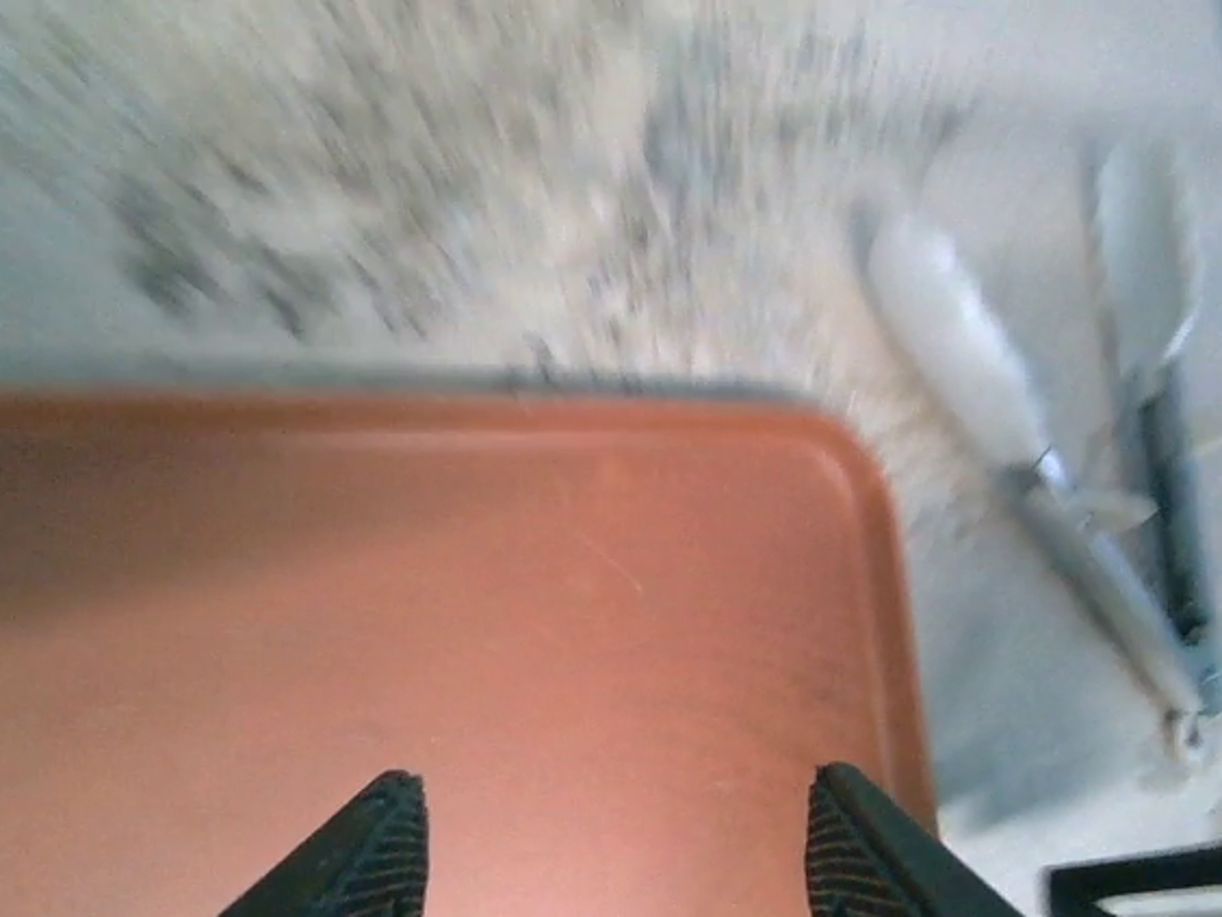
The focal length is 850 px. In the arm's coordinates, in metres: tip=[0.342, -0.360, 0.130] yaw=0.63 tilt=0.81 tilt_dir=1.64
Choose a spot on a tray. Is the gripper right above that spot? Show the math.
Tray: pixel (458, 629)
Where the gripper would land: (379, 751)
Offset right in the image ≈ 0.017 m
Offset up in the image ≈ 0.028 m
Image right, in the arm's axes = (cos(yaw), sin(yaw)) = (cos(0.63), sin(0.63)) = (0.808, 0.589)
Image up, in the arm's axes = (-sin(yaw), cos(yaw)) = (-0.589, 0.808)
Move = offset right * image right + offset up * image up = 0.017 * (0.808, 0.589) + 0.028 * (-0.589, 0.808) = (-0.003, 0.033) m
Target = tip + move = (0.342, -0.360) + (-0.003, 0.033) = (0.339, -0.327) m
Length of the move = sqrt((-0.003)^2 + 0.033^2) = 0.033 m
Lined up (within 0.02 m)? 0.033 >= 0.02, so no
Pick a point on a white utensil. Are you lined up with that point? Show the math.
White utensil: pixel (999, 412)
Where the gripper would land: (379, 751)
Offset right in the image ≈ 0.195 m
Offset up in the image ≈ 0.103 m
Image right, in the arm's axes = (cos(yaw), sin(yaw)) = (cos(0.63), sin(0.63)) = (0.808, 0.589)
Image up, in the arm's axes = (-sin(yaw), cos(yaw)) = (-0.589, 0.808)
Move = offset right * image right + offset up * image up = 0.195 * (0.808, 0.589) + 0.103 * (-0.589, 0.808) = (0.097, 0.198) m
Target = tip + move = (0.342, -0.360) + (0.097, 0.198) = (0.439, -0.162) m
Length of the move = sqrt(0.097^2 + 0.198^2) = 0.220 m
Lined up (within 0.02 m)? 0.220 >= 0.02, so no
